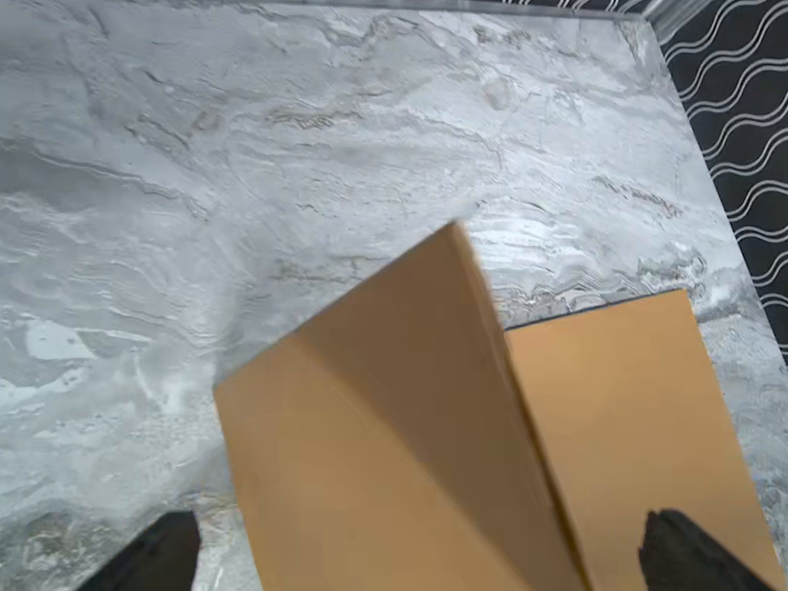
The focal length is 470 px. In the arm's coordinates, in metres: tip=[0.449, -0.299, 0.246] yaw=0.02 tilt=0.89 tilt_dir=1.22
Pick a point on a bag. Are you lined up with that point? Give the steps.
Bag: at (405, 498)
Where the gripper would land if it went straight down: (302, 494)
Offset right in the image: about 0.022 m
Offset up in the image: about 0.003 m
Image right, in the arm's axes = (cos(yaw), sin(yaw)) = (cos(0.02), sin(0.02)) = (1.000, 0.020)
Image up, in the arm's axes = (-sin(yaw), cos(yaw)) = (-0.020, 1.000)
Move = offset right * image right + offset up * image up = 0.022 * (1.000, 0.020) + 0.003 * (-0.020, 1.000) = (0.022, 0.003) m
New position = tip + move = (0.449, -0.299) + (0.022, 0.003) = (0.471, -0.296) m
Distance to move = sqrt(0.022^2 + 0.003^2) = 0.022 m
Lined up (within 0.02 m)? 0.022 >= 0.02, so no
